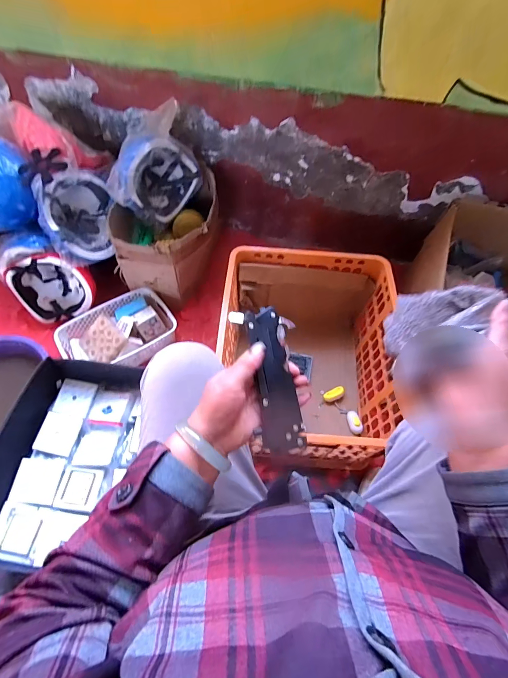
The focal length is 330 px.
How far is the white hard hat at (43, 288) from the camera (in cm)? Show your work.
Edges: (28, 256), (77, 316)
Physical size ≈ 23.7 cm
Size in pixels = √((77 - 28)² + (316 - 256)²) = 77 px
Depth = focal length · physical size / size in pixels = 330 · 23.7 / 77 = 101.6 cm
